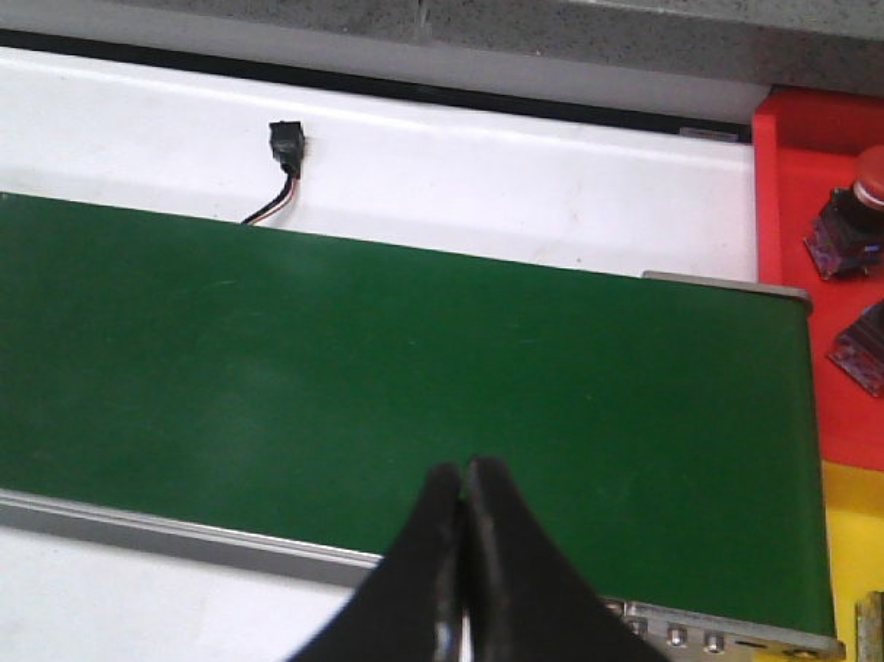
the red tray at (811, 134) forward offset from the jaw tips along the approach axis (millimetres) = 376
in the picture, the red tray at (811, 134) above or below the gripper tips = above
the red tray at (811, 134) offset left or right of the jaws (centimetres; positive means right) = +21.6
